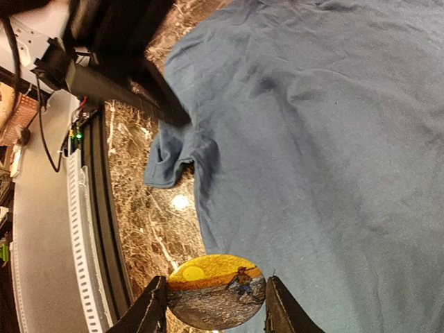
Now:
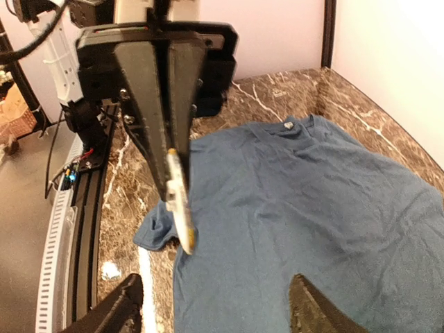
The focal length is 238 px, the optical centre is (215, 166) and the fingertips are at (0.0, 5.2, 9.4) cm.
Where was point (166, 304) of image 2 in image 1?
[198, 256]
